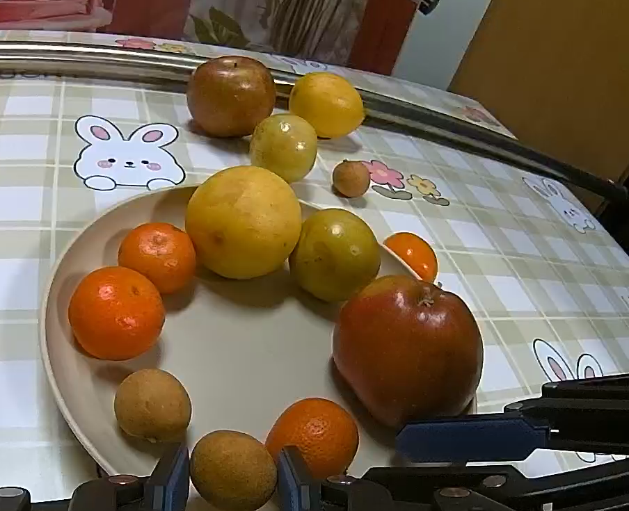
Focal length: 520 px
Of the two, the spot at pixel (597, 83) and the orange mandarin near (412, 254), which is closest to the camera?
The orange mandarin near (412, 254), by the look of it.
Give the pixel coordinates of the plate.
(73, 378)
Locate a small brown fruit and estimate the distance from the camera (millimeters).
(233, 470), 135 mm
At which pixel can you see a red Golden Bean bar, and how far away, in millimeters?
I can't answer that: there isn't a red Golden Bean bar in the photo.
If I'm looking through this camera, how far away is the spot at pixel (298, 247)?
256 mm.
